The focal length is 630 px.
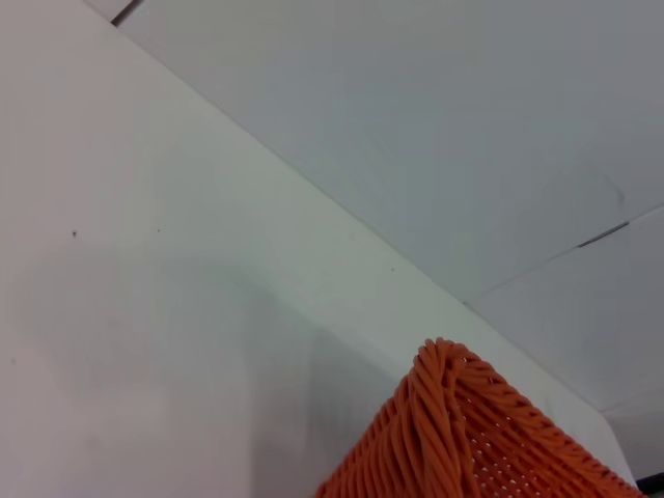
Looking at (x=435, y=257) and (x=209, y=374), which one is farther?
(x=435, y=257)

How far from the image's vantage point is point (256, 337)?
0.29 metres

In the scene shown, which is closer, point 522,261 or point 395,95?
point 395,95

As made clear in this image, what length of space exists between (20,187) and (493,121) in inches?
11.65

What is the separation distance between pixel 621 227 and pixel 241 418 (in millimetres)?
384

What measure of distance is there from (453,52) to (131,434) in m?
0.28

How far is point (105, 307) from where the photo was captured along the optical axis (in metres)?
0.23

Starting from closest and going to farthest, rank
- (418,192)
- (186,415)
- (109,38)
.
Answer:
(186,415) → (109,38) → (418,192)

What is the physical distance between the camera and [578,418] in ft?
2.35

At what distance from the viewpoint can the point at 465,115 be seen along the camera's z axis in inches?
16.17

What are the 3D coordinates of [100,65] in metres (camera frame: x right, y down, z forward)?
(-0.108, -0.089, 0.306)

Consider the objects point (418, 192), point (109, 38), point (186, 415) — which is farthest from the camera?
point (418, 192)

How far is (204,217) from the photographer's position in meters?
0.31

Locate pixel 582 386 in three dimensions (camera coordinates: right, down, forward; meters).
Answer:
(0.298, 0.156, 0.740)

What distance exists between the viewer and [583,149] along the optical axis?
1.450 ft

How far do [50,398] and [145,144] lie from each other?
145 mm

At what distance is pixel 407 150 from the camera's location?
430mm

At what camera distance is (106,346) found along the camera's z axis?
221 millimetres

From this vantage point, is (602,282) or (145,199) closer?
(145,199)

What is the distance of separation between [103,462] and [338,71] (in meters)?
0.26

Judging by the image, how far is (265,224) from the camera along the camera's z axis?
358 mm

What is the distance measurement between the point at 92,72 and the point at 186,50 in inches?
2.78

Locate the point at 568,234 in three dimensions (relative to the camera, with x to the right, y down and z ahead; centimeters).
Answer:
(19.7, -1.4, 51.6)
